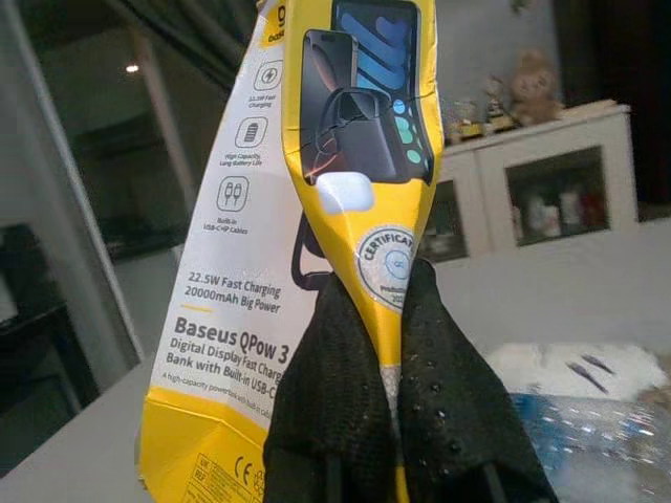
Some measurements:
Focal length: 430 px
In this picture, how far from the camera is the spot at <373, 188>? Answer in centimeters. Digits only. 7.8
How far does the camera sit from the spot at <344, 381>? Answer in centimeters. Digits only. 6.2
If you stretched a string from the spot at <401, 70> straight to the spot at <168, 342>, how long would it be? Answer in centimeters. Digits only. 10.7
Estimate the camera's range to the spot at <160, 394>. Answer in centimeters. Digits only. 13.4
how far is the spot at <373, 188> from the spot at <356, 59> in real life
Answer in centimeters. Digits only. 3.2
